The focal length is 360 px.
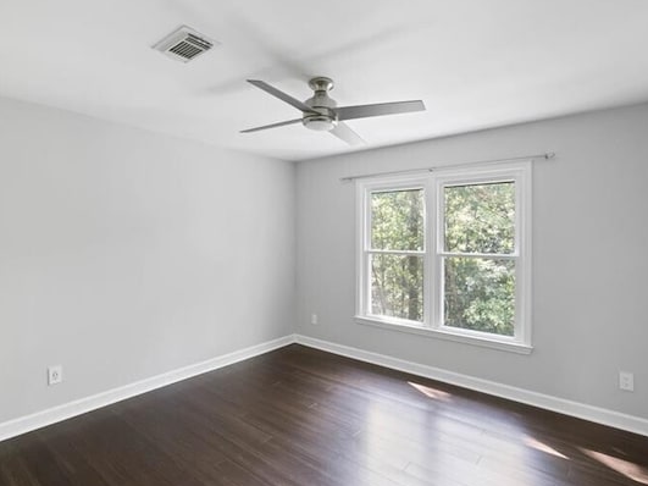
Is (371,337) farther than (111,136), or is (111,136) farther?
(371,337)

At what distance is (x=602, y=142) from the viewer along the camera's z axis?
9.69ft

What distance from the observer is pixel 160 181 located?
11.1 ft

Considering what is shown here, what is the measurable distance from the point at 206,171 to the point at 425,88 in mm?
2386

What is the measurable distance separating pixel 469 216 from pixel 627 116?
136 cm

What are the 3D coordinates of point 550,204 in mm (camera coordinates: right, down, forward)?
(1913, -326, 3167)

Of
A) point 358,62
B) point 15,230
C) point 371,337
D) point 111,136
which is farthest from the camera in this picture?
point 371,337

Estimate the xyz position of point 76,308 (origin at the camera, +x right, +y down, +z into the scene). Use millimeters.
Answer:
(-2048, 539, 2815)

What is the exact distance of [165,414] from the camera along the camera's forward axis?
9.33 feet

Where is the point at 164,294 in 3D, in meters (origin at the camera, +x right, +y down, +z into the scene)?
(-1.59, 0.51, 3.44)

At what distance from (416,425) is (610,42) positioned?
269cm

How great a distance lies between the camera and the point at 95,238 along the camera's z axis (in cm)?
292

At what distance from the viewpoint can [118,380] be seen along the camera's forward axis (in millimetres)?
3078

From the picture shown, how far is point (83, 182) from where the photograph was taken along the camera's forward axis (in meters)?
2.83

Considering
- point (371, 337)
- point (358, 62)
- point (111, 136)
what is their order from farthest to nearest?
point (371, 337), point (111, 136), point (358, 62)

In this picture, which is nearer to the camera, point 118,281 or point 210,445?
point 210,445

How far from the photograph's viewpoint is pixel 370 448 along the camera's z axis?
8.10 ft

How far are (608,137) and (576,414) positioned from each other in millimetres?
2220

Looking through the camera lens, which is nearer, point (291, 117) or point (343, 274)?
point (291, 117)

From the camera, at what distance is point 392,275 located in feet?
13.8

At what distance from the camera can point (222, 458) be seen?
7.53 ft

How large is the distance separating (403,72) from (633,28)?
42.8 inches

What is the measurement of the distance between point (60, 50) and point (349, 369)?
3636 millimetres
